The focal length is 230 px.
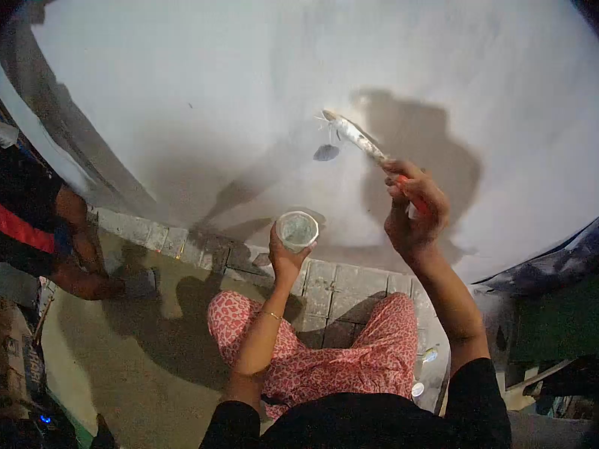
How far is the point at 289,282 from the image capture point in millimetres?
463

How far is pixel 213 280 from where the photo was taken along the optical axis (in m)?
0.86

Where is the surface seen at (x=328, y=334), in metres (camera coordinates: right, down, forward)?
(0.107, 0.404, 0.777)

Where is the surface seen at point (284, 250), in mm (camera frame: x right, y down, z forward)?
(-31, 55, 481)

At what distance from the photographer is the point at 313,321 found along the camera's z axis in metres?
0.80

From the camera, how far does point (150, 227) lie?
952 mm

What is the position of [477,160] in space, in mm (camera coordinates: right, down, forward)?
(314, -114, 304)

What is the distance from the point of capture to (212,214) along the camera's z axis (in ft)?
2.50

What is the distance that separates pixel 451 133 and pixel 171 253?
1041 mm

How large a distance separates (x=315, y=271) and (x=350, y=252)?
0.16 metres

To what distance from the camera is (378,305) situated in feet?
2.43

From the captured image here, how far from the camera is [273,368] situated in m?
0.42

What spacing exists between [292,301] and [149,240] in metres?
0.71

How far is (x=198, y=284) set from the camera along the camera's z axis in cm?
84.8

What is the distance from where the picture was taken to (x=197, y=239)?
3.121ft

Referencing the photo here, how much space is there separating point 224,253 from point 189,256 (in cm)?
16.4
